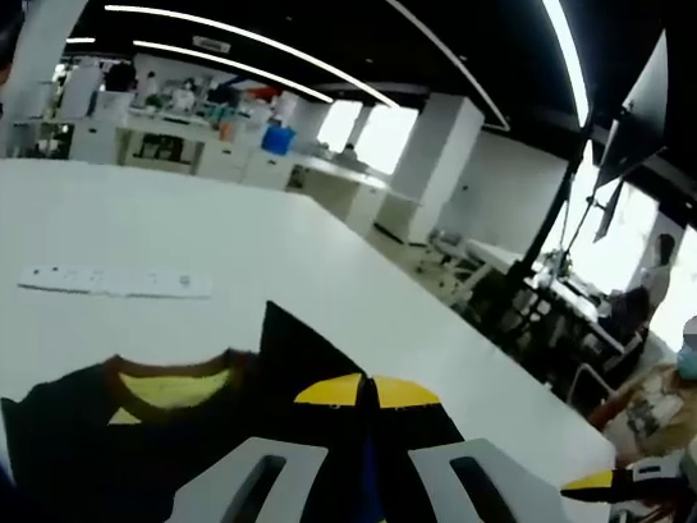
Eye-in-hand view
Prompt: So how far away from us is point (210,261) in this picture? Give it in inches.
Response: Looks like 15 inches.

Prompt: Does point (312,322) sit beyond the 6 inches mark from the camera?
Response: yes

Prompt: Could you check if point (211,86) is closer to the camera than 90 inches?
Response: no

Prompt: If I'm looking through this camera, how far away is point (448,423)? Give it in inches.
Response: Around 3 inches.

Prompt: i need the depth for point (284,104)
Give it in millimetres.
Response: It's 5122 millimetres away.

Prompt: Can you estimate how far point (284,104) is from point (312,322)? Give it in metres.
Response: approx 6.09 metres

